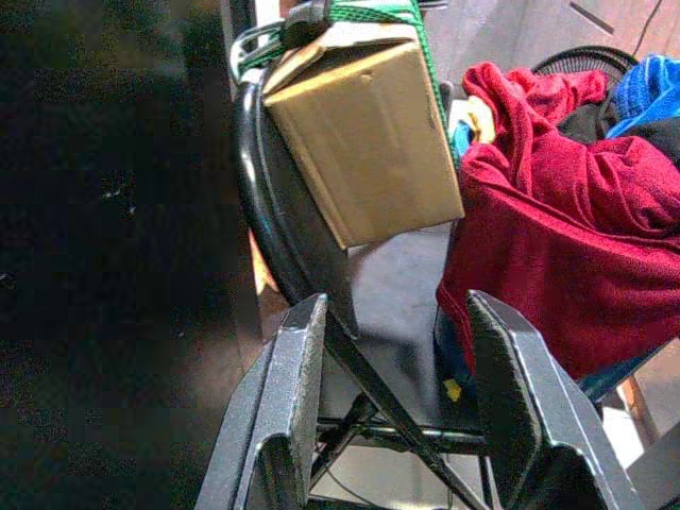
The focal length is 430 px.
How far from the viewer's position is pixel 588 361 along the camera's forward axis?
35.0 cm

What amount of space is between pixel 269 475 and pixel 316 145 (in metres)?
0.289

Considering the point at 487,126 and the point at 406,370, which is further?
the point at 406,370

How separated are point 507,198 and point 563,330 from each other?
4.57 inches

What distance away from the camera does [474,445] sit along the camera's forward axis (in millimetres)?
507

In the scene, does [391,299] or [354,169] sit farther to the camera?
[391,299]

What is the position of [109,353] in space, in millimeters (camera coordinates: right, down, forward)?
(-159, 67, 285)

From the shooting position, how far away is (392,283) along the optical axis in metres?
0.685

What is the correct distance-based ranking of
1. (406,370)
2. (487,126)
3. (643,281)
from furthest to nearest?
1. (406,370)
2. (487,126)
3. (643,281)

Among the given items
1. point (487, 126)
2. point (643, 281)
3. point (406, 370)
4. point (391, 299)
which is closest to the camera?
point (643, 281)

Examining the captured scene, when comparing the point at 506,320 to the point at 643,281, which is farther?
the point at 643,281

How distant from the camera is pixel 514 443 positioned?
75 millimetres

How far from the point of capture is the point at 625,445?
2.939ft

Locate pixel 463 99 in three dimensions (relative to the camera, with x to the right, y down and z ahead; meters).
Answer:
(0.127, -0.171, 0.481)

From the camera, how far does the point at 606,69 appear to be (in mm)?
979

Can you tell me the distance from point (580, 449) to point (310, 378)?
1.81 inches

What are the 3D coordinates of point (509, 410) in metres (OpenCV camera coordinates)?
(0.029, 0.029, 0.078)

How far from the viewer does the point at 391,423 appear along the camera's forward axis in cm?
43.8

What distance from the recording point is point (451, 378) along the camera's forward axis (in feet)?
1.814

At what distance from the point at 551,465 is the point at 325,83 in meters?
0.282

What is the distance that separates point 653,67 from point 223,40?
1.408 ft

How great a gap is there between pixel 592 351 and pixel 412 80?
0.825 feet

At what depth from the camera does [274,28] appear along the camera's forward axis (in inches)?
13.84
